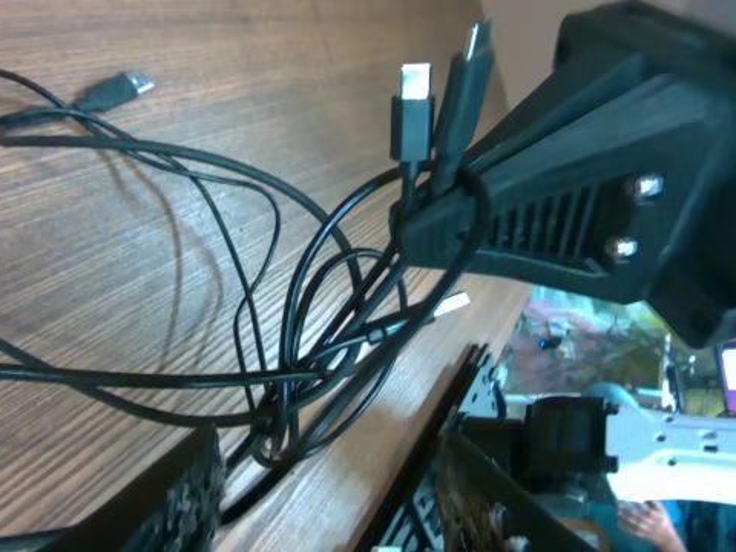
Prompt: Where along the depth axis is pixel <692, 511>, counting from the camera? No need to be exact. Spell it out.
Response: one hundred forty-one centimetres

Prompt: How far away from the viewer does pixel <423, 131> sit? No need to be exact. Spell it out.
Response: twelve centimetres

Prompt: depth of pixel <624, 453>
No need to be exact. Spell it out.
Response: thirty-nine centimetres

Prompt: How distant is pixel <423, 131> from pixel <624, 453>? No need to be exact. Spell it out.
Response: thirty-seven centimetres

